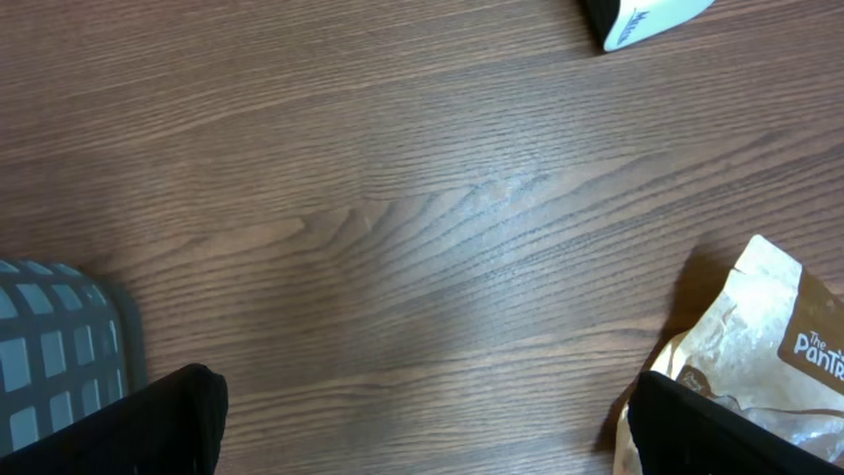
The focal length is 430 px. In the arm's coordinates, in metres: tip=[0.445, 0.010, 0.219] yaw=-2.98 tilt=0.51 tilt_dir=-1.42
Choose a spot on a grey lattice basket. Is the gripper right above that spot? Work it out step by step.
Grey lattice basket: at (71, 343)
Where the gripper would land: (419, 301)
Error right in the image ≈ -0.190 m
Error up in the image ≈ -0.018 m
Image right, in the arm's axes = (cos(yaw), sin(yaw)) = (cos(-2.98), sin(-2.98)) = (-0.987, -0.161)
Image up, in the arm's axes = (-sin(yaw), cos(yaw)) = (0.161, -0.987)
Move = error right × image right + error up × image up = -0.190 × (-0.987, -0.161) + (-0.018) × (0.161, -0.987) = (0.185, 0.048) m
Target = tip + move = (0.445, 0.010) + (0.185, 0.048) = (0.630, 0.058) m
Distance to move = √(0.185² + 0.048²) = 0.191 m
Lined up (within 0.02 m)? 0.191 ≥ 0.02, so no
